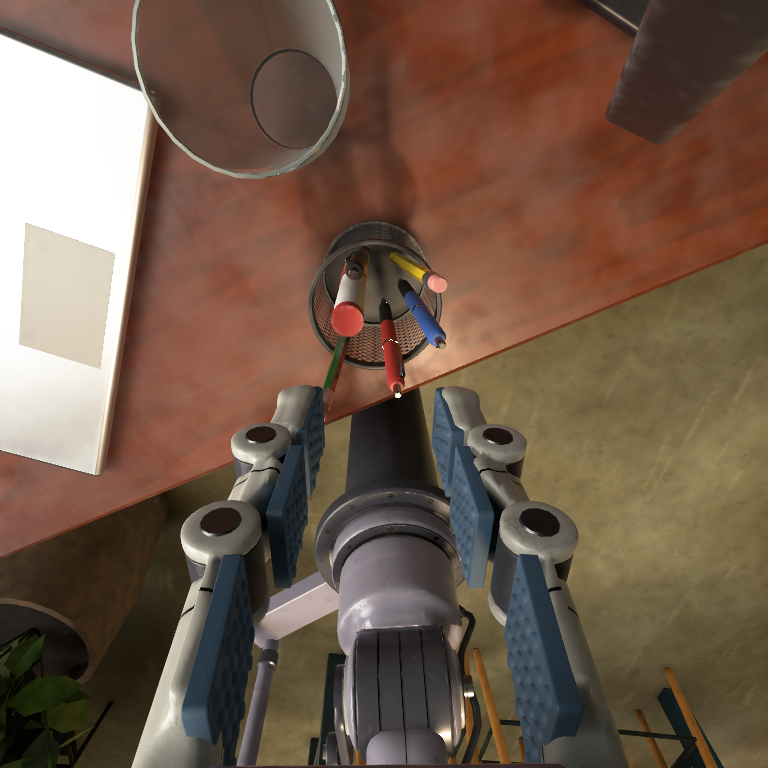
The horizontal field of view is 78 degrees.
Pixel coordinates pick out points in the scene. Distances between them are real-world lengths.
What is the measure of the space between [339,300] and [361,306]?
13 mm

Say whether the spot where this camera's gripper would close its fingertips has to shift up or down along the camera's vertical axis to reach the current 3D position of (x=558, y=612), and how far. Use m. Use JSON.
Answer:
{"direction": "down", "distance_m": 0.018}

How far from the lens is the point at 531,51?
1.037 feet

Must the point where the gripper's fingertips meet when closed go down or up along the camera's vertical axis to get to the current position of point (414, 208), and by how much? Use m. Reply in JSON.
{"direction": "up", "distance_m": 0.151}

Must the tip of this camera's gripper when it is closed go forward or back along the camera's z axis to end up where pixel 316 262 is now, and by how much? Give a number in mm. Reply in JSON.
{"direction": "forward", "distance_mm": 234}

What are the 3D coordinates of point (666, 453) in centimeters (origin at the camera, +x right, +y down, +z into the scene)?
(91.5, 22.5, 153.3)

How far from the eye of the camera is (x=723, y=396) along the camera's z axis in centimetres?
144.7

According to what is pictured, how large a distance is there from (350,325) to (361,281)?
6.5 centimetres

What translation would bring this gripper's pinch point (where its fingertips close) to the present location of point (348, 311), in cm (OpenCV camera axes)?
(-1.7, -5.6, 10.8)

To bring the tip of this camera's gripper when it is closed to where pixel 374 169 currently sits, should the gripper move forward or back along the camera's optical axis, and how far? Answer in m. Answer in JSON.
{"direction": "forward", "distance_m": 0.206}

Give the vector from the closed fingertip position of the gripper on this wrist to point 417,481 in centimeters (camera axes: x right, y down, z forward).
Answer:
(3.5, 7.9, 33.3)

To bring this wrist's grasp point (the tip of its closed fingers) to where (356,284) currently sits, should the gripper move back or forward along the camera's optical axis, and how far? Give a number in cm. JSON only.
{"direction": "forward", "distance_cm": 15.1}

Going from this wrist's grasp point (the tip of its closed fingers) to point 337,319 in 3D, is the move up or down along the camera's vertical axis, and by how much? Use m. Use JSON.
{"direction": "up", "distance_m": 0.052}

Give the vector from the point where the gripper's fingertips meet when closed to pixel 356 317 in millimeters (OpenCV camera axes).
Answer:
(-13, -53, 110)

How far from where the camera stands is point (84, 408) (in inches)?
16.00

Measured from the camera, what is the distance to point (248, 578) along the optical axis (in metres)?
0.092

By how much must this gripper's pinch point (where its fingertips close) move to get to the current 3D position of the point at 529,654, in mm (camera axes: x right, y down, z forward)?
(25, 24, -64)

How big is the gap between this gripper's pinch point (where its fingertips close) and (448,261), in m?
0.268

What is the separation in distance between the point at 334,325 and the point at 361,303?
0.023 m

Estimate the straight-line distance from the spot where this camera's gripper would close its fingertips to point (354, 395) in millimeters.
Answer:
286
